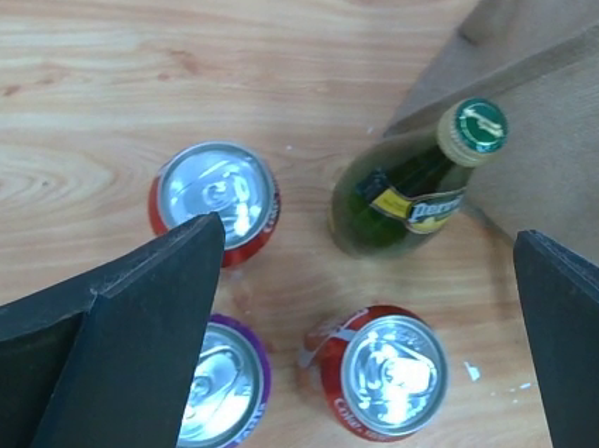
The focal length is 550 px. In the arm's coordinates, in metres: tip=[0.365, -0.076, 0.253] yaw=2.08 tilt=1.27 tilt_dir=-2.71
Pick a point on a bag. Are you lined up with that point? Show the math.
Bag: pixel (587, 104)
Where the gripper would land if it went straight down: (277, 321)
Offset right in the picture ≈ 0.116 m
Offset up in the picture ≈ 0.085 m
Picture right, in the arm's axes = (cos(yaw), sin(yaw)) = (cos(2.08), sin(2.08)) = (-0.487, 0.873)
Picture up, in the arm's axes = (-sin(yaw), cos(yaw)) = (-0.873, -0.487)
Move = offset right × picture right + offset up × picture up = 0.116 × (-0.487, 0.873) + 0.085 × (-0.873, -0.487) = (-0.131, 0.060) m
New position = tip + move = (0.365, -0.076) + (-0.131, 0.060) = (0.234, -0.016) m
Length of the move = √((-0.131)² + 0.060²) = 0.144 m
Lined up (within 0.02 m)? 0.144 ≥ 0.02, so no
